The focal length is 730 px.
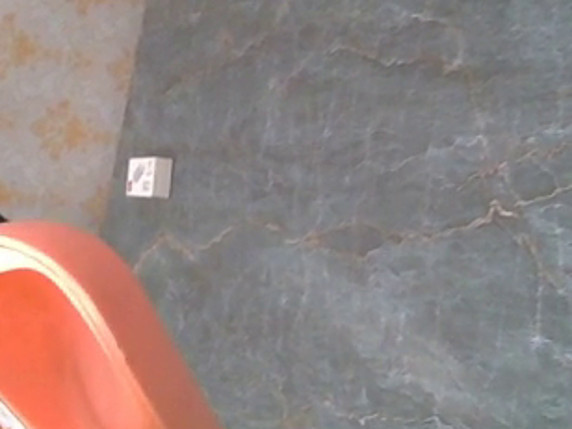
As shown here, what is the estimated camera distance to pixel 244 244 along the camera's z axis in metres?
0.448

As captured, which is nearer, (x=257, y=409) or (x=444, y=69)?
(x=444, y=69)

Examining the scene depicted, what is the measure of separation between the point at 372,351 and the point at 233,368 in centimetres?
13.6

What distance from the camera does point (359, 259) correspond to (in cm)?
35.0

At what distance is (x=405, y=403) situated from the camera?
313mm

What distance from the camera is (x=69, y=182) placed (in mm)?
729

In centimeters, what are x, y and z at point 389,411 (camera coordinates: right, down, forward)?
(4.6, 8.8, 32.2)

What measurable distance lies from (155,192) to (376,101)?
24.6 centimetres

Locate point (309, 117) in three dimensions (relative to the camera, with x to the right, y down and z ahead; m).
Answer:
(0.013, -0.053, 0.398)

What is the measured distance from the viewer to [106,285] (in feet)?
0.247

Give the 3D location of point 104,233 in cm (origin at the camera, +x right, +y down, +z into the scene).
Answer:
(-16.7, 1.7, 67.3)

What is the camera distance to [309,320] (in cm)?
38.1

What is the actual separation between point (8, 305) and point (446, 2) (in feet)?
0.891

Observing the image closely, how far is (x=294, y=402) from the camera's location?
38.7cm

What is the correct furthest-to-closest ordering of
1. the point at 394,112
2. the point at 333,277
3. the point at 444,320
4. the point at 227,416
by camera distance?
the point at 227,416
the point at 333,277
the point at 394,112
the point at 444,320

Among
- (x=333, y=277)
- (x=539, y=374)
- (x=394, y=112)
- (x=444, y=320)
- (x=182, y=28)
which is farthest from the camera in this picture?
(x=182, y=28)

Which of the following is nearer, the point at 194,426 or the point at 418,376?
the point at 194,426

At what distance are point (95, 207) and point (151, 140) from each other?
0.607 ft

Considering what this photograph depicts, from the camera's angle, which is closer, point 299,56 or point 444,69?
point 444,69

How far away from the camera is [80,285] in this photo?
73 mm

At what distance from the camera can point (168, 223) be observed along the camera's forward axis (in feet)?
1.806

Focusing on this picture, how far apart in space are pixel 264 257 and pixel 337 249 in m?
0.071

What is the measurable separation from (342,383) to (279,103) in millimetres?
168
